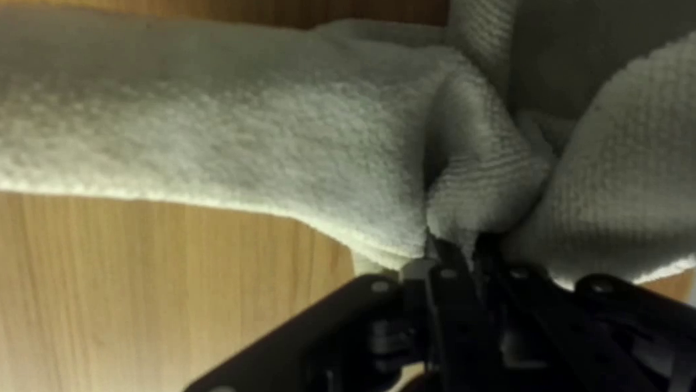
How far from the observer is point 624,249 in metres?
0.14

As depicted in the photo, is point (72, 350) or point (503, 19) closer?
point (503, 19)

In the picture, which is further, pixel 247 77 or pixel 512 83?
pixel 512 83

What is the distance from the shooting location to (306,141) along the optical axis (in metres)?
0.14

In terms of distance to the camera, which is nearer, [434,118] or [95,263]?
[434,118]

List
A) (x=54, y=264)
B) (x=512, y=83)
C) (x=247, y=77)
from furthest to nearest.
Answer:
(x=54, y=264) → (x=512, y=83) → (x=247, y=77)

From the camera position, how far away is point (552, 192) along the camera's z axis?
0.462 feet

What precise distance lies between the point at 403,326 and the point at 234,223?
0.261ft

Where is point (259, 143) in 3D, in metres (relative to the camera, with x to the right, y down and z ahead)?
(-0.025, -0.015, 0.137)

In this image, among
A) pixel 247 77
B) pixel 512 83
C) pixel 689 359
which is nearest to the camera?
pixel 689 359

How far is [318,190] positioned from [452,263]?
4.3 centimetres

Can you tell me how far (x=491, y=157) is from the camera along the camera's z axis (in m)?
0.14

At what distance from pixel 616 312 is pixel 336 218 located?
0.08m

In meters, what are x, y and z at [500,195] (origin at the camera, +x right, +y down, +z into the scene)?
(0.045, 0.000, 0.142)

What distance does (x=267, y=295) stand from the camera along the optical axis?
0.19m

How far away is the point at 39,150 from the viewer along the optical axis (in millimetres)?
125

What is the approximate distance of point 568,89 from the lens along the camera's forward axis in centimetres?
15.7

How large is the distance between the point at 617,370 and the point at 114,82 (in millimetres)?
130

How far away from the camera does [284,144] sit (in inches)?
5.42

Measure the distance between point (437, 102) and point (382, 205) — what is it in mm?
34

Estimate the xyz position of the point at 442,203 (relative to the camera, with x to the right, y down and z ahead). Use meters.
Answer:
(0.029, 0.002, 0.147)

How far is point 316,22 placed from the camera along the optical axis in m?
0.15

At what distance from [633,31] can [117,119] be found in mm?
153
